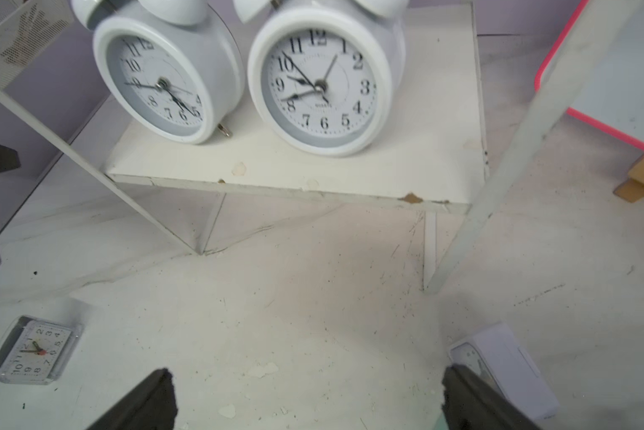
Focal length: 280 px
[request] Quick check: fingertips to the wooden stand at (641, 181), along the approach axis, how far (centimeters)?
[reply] 20 centimeters.
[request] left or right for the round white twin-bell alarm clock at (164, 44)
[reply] Left.
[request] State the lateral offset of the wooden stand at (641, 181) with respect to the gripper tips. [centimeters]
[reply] Right: 32 centimeters.
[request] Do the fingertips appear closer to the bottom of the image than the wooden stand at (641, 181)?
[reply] Yes.
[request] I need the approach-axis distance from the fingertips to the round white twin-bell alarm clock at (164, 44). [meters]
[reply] 0.12 meters.
